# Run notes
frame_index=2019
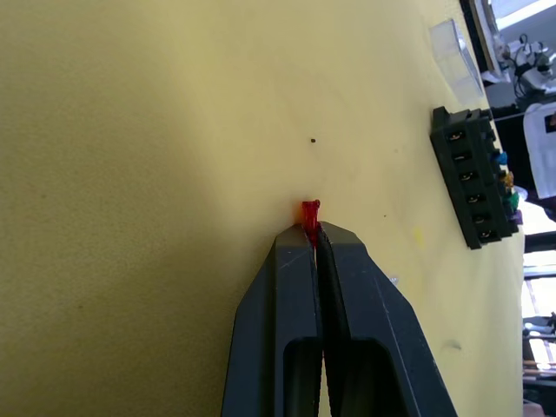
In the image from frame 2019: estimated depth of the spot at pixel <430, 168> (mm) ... 219
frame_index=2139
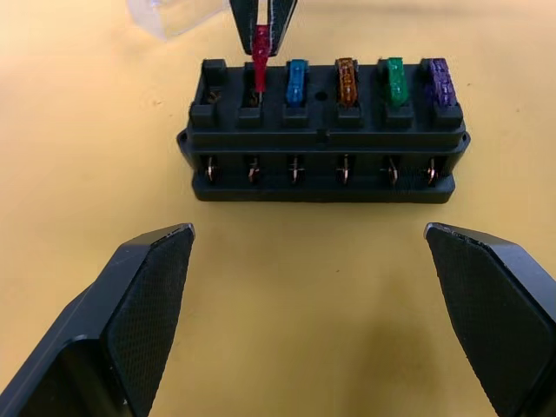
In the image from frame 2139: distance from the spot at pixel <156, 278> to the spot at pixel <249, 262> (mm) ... 44
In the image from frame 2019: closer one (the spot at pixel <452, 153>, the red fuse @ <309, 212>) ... red fuse @ <309, 212>
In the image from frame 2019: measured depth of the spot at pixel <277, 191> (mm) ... 98
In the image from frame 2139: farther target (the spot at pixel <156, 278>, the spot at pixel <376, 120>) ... spot at pixel <376, 120>
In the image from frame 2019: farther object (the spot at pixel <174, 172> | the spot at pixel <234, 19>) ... spot at pixel <234, 19>
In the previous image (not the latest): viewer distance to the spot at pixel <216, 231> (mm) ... 79
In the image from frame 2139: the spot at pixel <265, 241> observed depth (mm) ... 120
